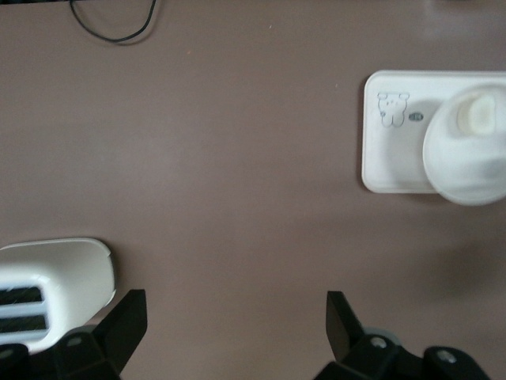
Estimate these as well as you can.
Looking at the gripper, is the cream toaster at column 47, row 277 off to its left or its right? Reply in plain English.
Compared with the jaws, the cream toaster at column 47, row 277 is off to the left.

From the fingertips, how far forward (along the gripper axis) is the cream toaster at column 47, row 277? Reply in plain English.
Along the gripper's pointing direction, the cream toaster at column 47, row 277 lies ahead of the fingertips by 0.251 m.

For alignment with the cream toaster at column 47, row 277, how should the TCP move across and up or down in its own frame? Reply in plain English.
The alignment correction needed for the cream toaster at column 47, row 277 in the end effector's frame is 0.280 m to the left and 0.077 m down.

